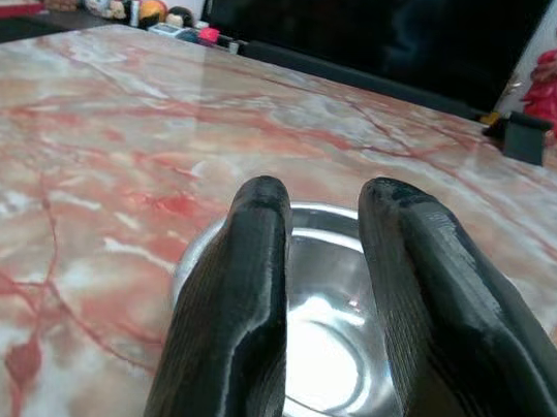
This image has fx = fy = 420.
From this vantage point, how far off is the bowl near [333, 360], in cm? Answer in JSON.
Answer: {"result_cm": 20.5}
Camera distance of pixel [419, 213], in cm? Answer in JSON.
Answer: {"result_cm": 7.3}
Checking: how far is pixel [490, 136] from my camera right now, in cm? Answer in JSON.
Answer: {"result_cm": 74.2}
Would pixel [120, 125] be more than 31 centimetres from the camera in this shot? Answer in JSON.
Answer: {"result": true}
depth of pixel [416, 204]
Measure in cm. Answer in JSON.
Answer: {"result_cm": 7.6}
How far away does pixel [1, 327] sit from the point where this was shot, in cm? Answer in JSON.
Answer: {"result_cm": 18.2}
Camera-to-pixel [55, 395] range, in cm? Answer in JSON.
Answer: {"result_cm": 16.3}
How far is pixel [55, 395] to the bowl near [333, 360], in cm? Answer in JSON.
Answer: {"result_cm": 12.3}
